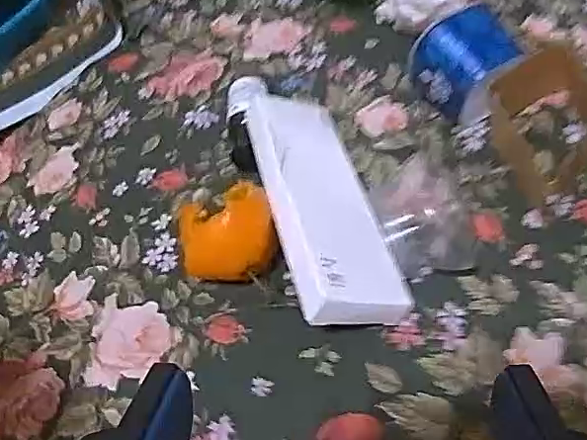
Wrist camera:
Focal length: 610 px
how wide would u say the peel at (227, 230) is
about 5 centimetres
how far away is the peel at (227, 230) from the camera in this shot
about 30 centimetres
